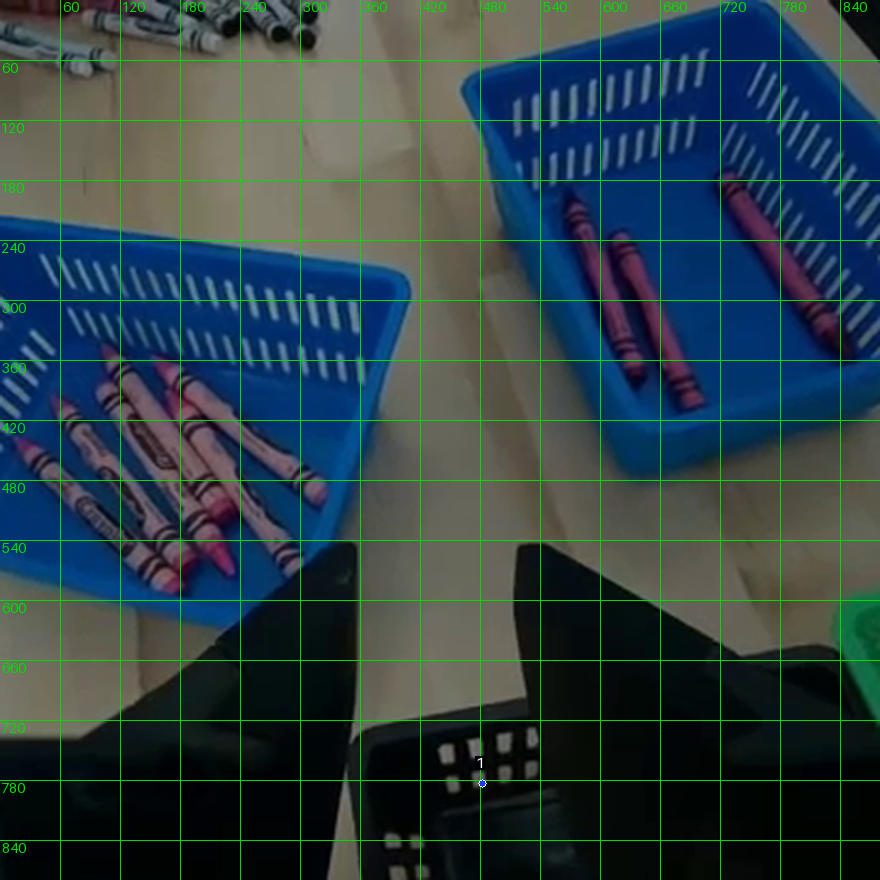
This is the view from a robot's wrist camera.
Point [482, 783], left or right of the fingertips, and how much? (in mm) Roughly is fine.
17 mm right
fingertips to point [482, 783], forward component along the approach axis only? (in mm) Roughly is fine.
63 mm
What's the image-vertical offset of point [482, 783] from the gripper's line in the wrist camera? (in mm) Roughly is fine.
93 mm down
